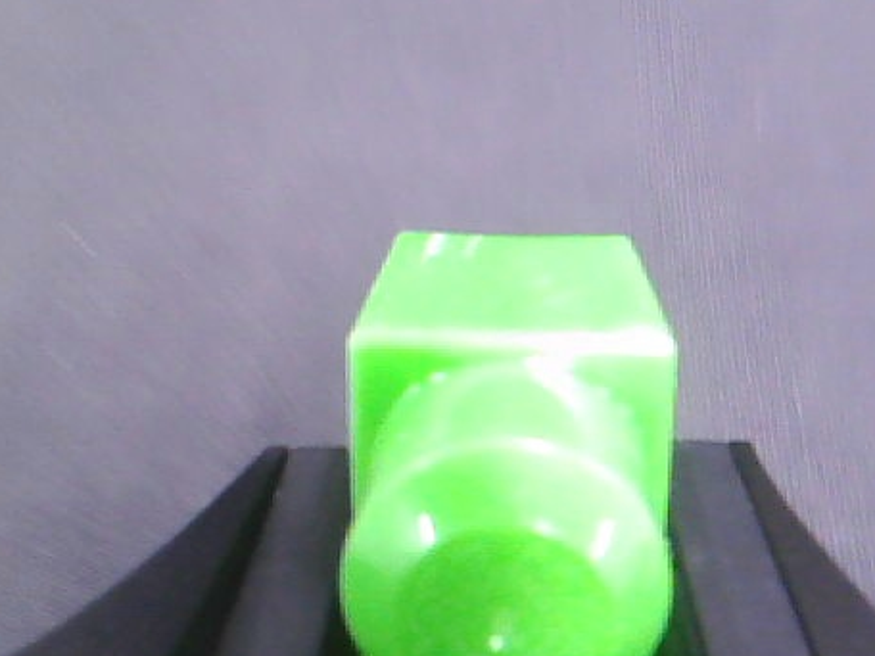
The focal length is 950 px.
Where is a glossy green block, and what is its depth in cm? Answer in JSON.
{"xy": [505, 566], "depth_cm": 8.2}
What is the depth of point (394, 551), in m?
0.082
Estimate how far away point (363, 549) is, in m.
0.083
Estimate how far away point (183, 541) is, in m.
0.095
